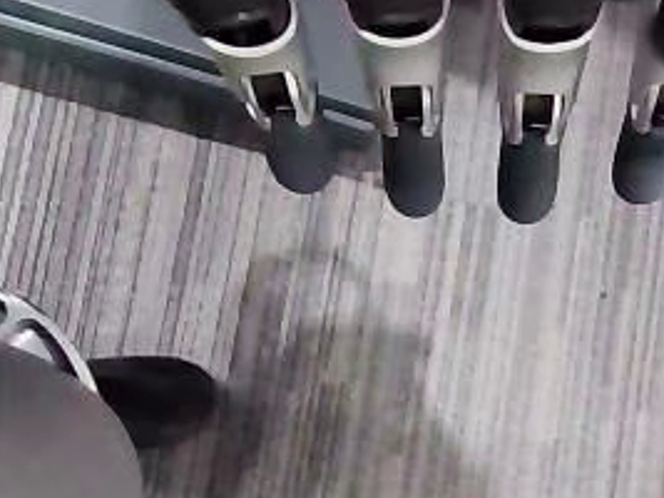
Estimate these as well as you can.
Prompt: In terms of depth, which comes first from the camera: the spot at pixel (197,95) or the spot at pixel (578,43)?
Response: spot at pixel (578,43)

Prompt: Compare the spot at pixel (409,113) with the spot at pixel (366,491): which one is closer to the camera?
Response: spot at pixel (409,113)

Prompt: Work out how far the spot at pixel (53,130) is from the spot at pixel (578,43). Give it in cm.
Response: 54.5

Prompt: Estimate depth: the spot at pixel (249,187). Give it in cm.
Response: 63.4

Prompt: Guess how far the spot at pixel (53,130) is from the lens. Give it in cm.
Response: 62.4

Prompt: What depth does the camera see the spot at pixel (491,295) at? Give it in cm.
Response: 63.9

